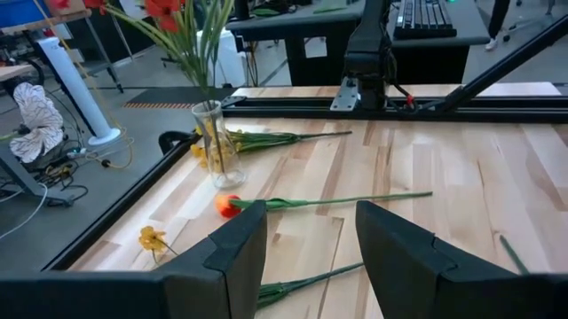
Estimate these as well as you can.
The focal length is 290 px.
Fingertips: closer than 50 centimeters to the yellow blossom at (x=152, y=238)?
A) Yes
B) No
A
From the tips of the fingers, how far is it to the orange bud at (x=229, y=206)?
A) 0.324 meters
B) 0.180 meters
A
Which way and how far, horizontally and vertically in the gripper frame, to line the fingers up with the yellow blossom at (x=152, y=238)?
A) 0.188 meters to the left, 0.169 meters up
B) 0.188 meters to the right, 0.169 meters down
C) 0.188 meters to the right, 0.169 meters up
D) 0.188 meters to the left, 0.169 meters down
D
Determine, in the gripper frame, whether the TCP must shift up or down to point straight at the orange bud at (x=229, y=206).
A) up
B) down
B
